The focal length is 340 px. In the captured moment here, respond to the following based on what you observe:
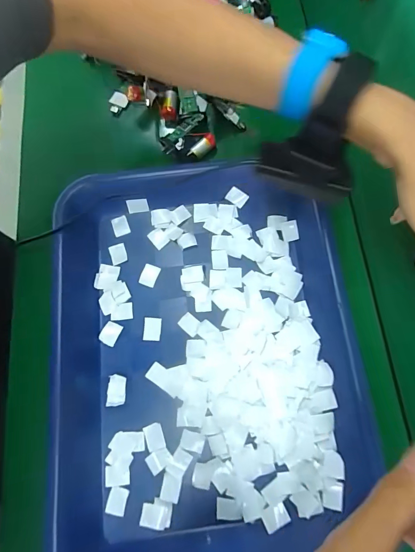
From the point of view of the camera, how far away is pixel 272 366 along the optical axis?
0.304 m

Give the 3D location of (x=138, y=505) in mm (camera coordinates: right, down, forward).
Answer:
(-54, 184, 300)

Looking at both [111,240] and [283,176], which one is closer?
[283,176]

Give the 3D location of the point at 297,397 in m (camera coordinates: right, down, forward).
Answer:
(0.077, 0.101, 0.297)

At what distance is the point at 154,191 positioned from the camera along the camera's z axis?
338 millimetres

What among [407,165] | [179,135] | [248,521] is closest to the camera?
[407,165]

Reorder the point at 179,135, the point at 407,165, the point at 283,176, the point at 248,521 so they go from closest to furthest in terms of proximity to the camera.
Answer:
the point at 407,165 < the point at 283,176 < the point at 248,521 < the point at 179,135

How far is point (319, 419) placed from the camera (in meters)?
0.294

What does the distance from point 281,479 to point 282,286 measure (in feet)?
0.525

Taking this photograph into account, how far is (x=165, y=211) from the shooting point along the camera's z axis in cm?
34.7

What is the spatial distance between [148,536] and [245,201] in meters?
0.297

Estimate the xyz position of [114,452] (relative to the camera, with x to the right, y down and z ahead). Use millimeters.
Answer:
(-76, 146, 307)

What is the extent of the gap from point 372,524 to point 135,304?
0.238 meters

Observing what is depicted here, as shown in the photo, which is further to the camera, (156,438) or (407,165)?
(156,438)

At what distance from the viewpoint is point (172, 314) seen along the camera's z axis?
1.070ft

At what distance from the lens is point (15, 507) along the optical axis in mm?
338

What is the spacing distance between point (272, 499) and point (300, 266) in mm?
196

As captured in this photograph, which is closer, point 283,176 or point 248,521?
point 283,176

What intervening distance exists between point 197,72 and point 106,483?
1.071 ft

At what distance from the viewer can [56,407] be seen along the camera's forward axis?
0.312m

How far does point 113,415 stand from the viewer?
311mm

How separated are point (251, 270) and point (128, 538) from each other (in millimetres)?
238

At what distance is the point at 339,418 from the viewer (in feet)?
0.991
